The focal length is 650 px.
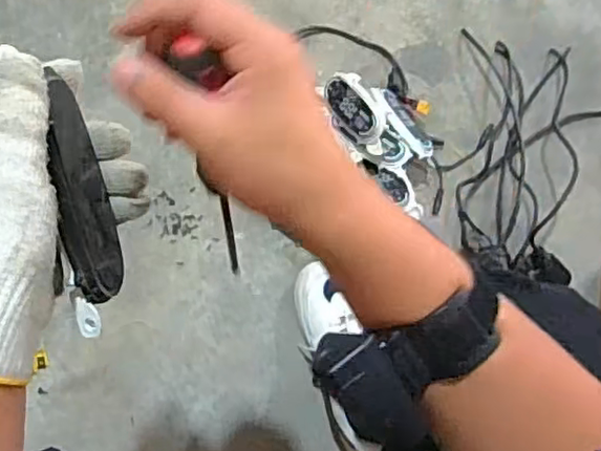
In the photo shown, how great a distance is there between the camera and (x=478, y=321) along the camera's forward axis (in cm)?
34.0

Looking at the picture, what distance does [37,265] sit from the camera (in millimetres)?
300

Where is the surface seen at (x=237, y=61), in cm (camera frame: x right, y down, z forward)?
(-3.1, -7.5, 30.6)

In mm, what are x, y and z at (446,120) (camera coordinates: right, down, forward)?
(205, -151, 1026)

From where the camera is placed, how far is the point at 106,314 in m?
0.867

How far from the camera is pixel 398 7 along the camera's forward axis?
3.432 ft

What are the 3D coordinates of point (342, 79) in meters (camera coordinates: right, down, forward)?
(0.050, -0.200, 0.946)

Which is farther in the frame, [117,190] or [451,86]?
[451,86]

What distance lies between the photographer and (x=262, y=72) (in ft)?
1.003

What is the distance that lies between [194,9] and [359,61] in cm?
72.6

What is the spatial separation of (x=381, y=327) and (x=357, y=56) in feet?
2.346

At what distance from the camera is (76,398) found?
828mm

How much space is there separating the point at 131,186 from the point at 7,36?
2.158 ft

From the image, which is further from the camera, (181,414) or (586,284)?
(586,284)

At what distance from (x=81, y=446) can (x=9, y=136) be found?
25.19 inches

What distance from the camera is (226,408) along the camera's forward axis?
2.852 feet

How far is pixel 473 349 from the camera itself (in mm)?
341

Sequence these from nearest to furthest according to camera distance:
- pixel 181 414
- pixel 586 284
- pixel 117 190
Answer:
pixel 117 190, pixel 181 414, pixel 586 284

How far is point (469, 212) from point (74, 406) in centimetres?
63.3

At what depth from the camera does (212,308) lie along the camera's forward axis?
35.29 inches

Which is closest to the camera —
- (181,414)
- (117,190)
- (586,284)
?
(117,190)

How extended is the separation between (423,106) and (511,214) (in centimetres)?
19.9
